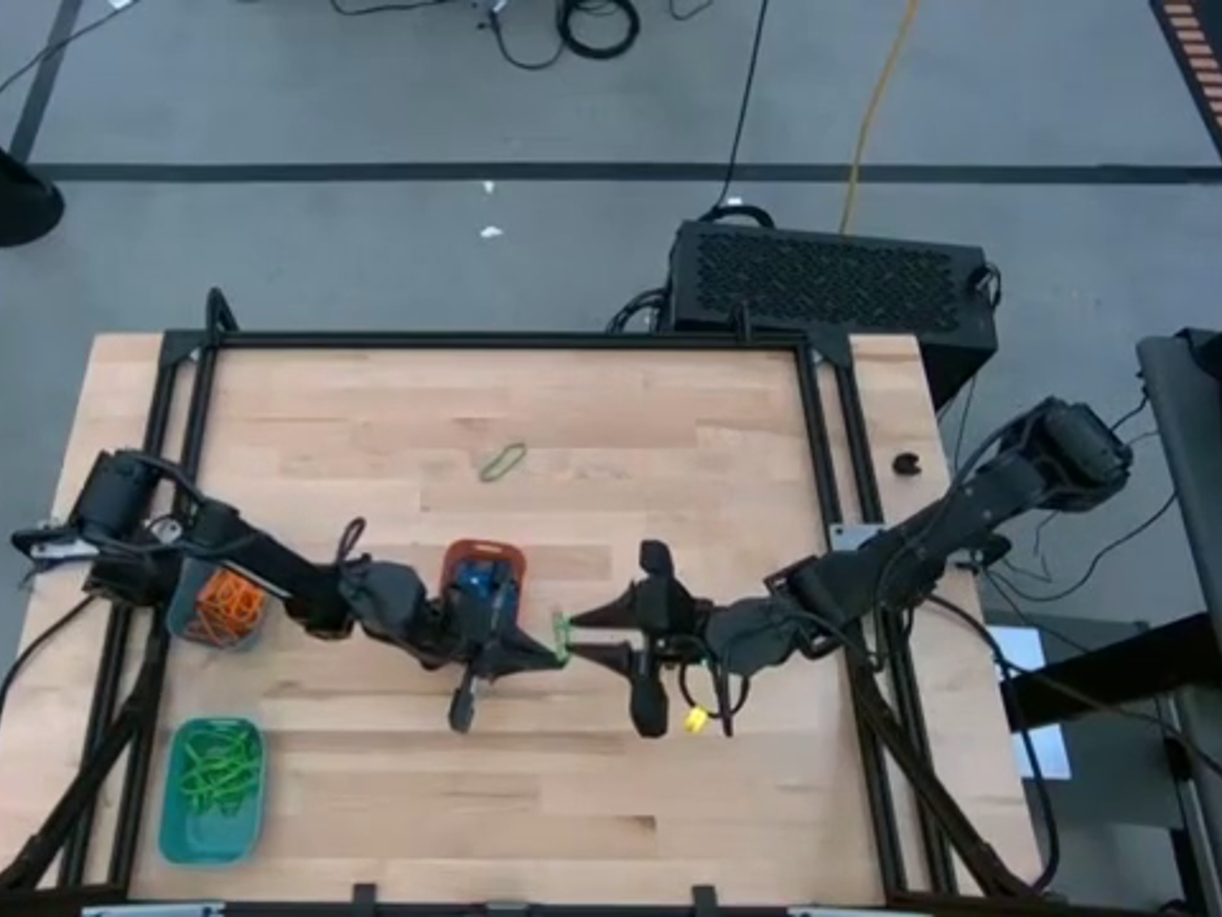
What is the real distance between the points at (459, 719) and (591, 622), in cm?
16.2
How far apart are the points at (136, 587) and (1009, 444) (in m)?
0.878
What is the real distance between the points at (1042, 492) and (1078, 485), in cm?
6.3
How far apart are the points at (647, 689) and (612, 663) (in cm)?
7.2
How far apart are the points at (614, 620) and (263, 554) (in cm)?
34.9
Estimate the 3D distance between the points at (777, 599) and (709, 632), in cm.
7.0
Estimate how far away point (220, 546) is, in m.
0.703
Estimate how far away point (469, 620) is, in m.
0.775
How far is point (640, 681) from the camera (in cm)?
73.8
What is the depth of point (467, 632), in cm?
77.0
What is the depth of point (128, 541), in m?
0.683
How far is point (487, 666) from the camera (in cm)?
81.4
